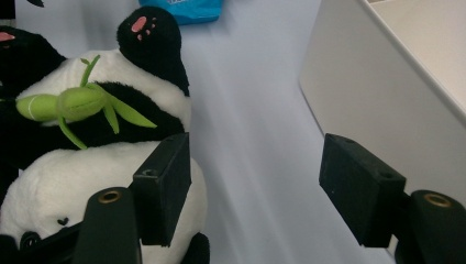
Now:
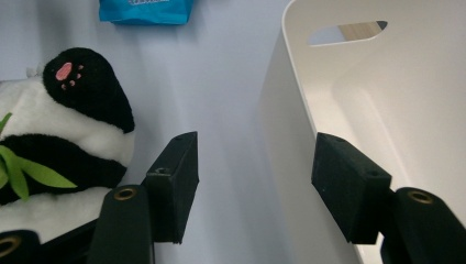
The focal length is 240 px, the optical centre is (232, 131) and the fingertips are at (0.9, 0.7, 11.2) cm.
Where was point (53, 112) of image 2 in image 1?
[125, 69]
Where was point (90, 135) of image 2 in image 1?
[158, 91]
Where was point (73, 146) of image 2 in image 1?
[146, 97]
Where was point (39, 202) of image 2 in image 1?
[120, 146]
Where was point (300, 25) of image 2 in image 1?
out of view
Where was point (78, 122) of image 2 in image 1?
[147, 79]
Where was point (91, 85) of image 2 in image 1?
[165, 32]
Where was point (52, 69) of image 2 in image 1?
[128, 24]
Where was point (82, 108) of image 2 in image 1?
[151, 64]
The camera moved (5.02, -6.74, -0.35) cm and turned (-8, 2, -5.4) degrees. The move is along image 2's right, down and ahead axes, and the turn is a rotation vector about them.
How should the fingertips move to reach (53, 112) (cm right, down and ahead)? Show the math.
Match in image 1: (125, 69)
Lens distortion: small
Without the rotation = (125, 69) rotated by (8, -2, 5.4) degrees = (117, 19)
Disparity in y = 19 − 112 = -93 px
Pixels from centre = 19 − 131 = -112 px
Depth = (focal length × move down − pixels from centre × move ahead) ÷ disparity = (240 × (-6.74) − (-112) × (-0.35)) ÷ (-93) = (-1617.6 − 39.2) ÷ (-93) = -1656.8 ÷ (-93) = 17.8 cm
Right of the camera ≈ -13.5 cm
Down from the camera ≈ -1.4 cm
Offset = (right, down, depth) − fingertips = (-13.5, -1.4, 17.8) − (0.9, 0.7, 11.2) = (-14.4, -2.1, 6.6) cm
Between the fingers? no
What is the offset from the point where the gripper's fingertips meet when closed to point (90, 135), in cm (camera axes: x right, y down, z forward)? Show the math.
Match in image 1: (158, 91)
Lens distortion: small
Without the rotation = (158, 91) rotated by (8, -2, 5.4) degrees = (152, 47)
Disparity in y = 47 − 135 = -88 px
Pixels from centre = 47 − 131 = -84 px
Depth = (focal length × move down − pixels from centre × move ahead) ÷ disparity = (240 × (-6.74) − (-84) × (-0.35)) ÷ (-88) = (-1617.6 − 29.4) ÷ (-88) = -1647 ÷ (-88) = 18.7 cm
Right of the camera = (x − centre x) × depth ÷ focal length = (90 − 232) × 18.7 ÷ 240 = -11.1 cm
Down from the camera = (y − centre y) × depth ÷ focal length = (135 − 131) × 18.7 ÷ 240 = 0.3 cm
Offset = (right, down, depth) − fingertips = (-11.1, 0.3, 18.7) − (0.9, 0.7, 11.2) = (-12.0, -0.4, 7.5) cm
Between the fingers? no
